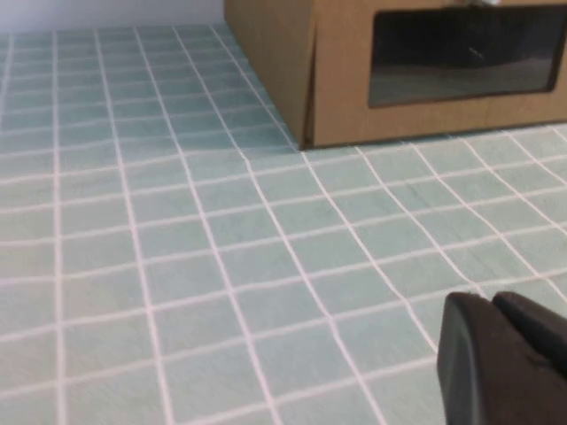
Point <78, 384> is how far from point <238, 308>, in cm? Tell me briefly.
roughly 9.0 centimetres
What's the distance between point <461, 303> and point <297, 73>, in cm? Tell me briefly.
Roughly 34.0 centimetres.
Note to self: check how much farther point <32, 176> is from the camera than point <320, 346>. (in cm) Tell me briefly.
11.3 centimetres, approximately.
